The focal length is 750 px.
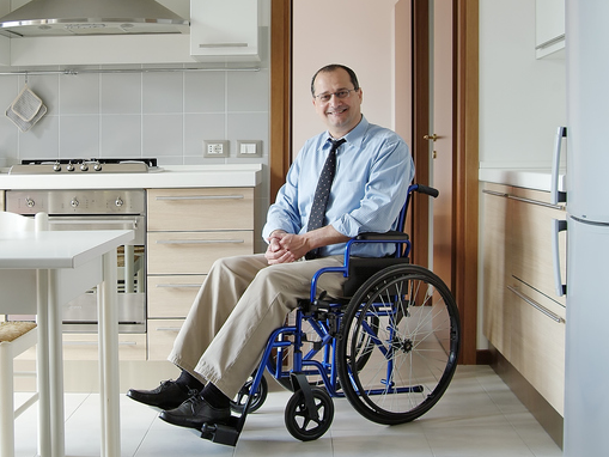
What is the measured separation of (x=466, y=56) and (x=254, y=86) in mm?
931

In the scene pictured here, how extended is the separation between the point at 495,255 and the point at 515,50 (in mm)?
889

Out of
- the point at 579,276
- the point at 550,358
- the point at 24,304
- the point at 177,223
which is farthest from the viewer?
the point at 177,223

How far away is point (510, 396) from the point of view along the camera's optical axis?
2923 millimetres

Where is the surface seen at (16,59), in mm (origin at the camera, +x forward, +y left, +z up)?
(3335, 1315, 772)

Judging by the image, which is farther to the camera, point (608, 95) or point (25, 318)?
point (25, 318)

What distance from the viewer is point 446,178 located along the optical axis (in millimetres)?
3615

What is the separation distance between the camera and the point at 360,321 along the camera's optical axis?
7.67 ft

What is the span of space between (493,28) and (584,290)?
1683 millimetres

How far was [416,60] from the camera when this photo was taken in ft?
15.2

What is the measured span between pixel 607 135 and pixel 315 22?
16.0ft

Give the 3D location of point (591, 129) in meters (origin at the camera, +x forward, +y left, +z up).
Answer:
(1.80, -0.67, 0.23)

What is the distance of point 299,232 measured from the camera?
112 inches

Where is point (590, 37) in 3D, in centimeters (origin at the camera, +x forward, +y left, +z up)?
(180, -67, 45)

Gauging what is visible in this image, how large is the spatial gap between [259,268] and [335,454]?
0.66 meters

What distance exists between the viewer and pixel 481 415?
271cm

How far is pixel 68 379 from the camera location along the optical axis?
2.93 m

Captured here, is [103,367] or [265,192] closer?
[103,367]

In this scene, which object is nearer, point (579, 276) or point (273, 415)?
point (579, 276)

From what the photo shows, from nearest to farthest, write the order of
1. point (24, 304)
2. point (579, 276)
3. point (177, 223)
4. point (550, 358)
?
point (24, 304) < point (579, 276) < point (550, 358) < point (177, 223)

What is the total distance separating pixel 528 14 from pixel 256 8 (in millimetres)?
1155

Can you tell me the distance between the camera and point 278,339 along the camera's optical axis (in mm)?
2494

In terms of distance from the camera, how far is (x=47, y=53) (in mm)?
3341
